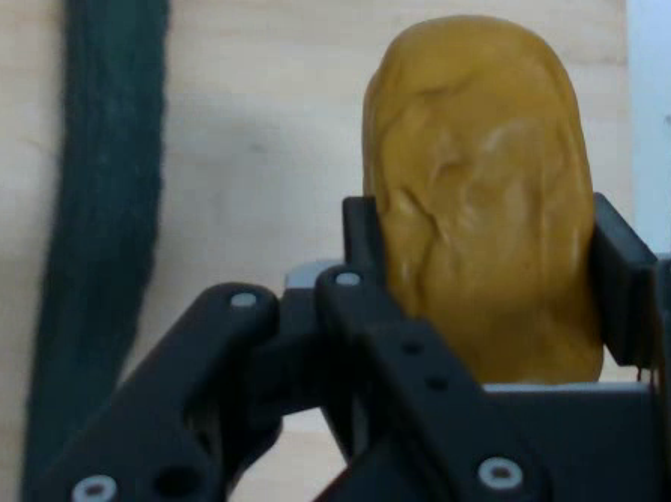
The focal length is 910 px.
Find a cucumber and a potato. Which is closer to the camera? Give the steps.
Cucumber: at (110, 127), depth ~ 30.7 cm
Potato: at (482, 203), depth ~ 17.5 cm
Depths: 17.5 < 30.7
Answer: potato
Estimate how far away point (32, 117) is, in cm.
33.1
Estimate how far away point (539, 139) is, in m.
0.18
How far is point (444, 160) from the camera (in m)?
0.18
